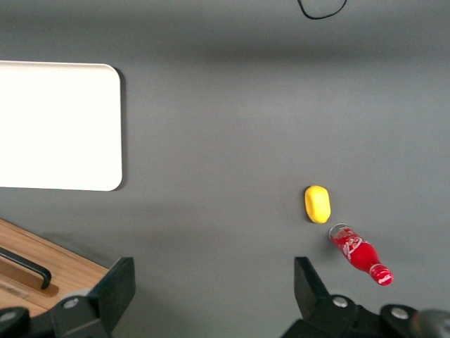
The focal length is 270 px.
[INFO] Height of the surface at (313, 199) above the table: 4.0 cm
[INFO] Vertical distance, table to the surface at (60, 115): 0.0 cm
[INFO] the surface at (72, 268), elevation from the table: 4.6 cm
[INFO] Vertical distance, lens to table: 57.8 cm
